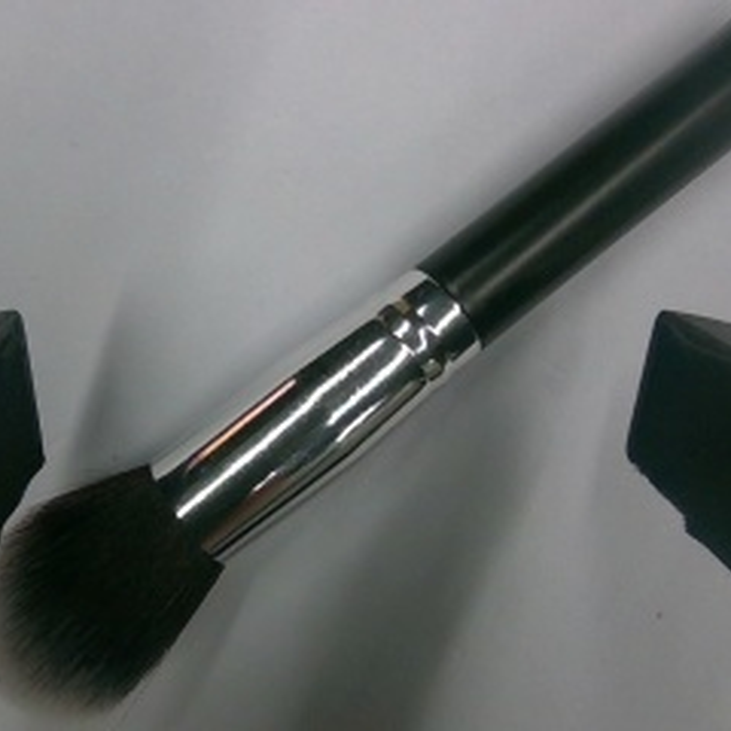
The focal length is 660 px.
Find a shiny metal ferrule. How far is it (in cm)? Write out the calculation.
Location: (245, 470)
Edges: (181, 515), (459, 306)
Span in the image = √((459 − 181)² + (515 − 306)²) = 348 px
Real span ≈ 5.1 cm
Depth = focal length × real span ÷ span in the image = 660 × 5.1 ÷ 348 = 9.7 cm
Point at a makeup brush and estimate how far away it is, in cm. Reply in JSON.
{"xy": [108, 571], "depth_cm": 9.4}
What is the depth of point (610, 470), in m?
0.117
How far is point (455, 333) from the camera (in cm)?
9.9
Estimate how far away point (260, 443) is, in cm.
9.7
